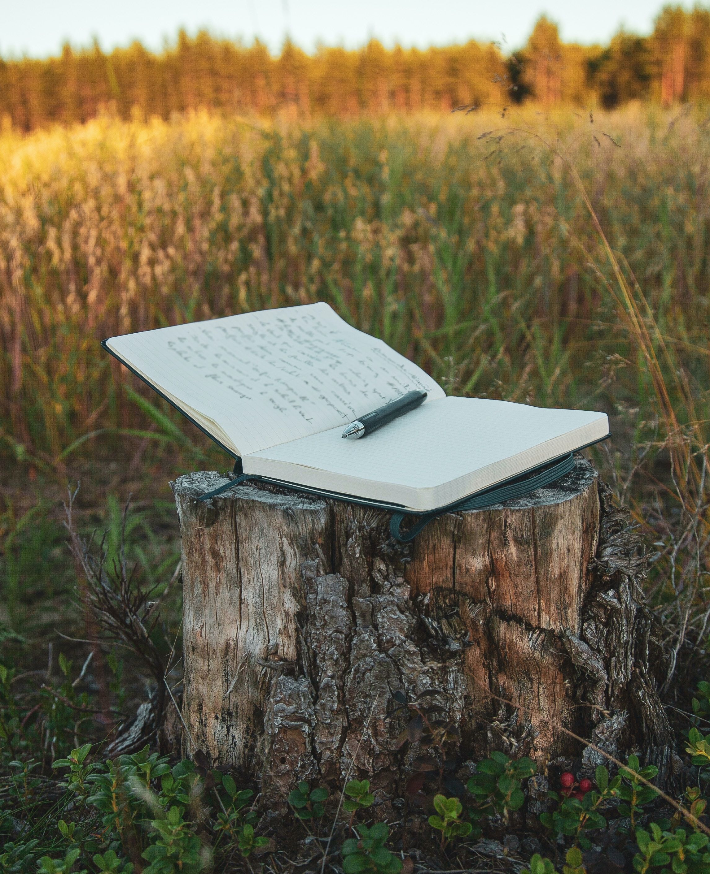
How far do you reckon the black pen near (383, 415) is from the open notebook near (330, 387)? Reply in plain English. They're about 0.059 m apart.
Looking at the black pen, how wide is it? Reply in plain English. Best guess: 0.012 m.
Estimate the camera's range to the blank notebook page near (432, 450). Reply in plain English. Roughly 0.648 m.
